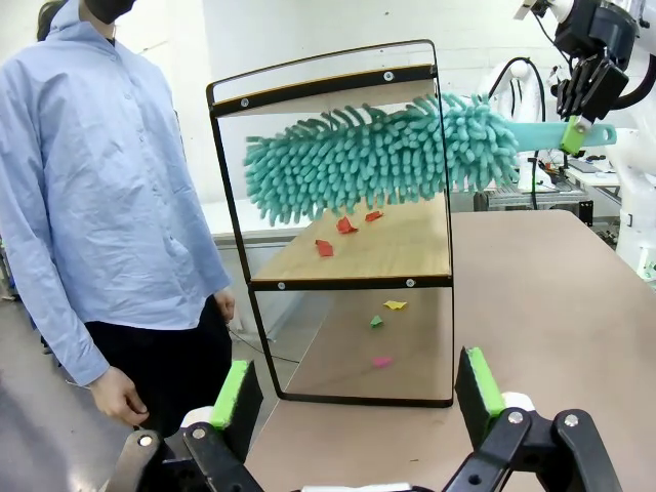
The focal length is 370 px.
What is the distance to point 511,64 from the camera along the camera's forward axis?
1640 millimetres

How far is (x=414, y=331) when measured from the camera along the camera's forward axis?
1.733ft

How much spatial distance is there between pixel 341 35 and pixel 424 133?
3.464 metres

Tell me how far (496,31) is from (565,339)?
340.6 cm

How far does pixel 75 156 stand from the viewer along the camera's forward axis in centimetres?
46.1

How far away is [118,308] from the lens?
538mm

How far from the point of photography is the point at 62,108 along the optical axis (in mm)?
434

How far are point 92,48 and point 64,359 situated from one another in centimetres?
51.7

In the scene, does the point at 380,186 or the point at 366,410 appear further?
the point at 366,410

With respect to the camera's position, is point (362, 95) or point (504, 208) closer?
point (362, 95)

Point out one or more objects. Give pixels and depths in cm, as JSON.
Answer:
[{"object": "shelf", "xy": [410, 247], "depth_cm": 39.8}]

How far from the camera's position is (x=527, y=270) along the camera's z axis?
0.645 meters

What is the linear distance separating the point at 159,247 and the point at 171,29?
70.72 inches

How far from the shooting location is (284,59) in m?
2.682

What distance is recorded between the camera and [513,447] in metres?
0.078

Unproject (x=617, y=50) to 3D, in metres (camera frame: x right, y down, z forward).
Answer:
(0.300, -0.209, 0.257)

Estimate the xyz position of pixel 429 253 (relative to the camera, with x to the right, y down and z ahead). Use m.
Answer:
(0.104, 0.001, 0.372)

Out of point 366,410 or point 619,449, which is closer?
point 619,449
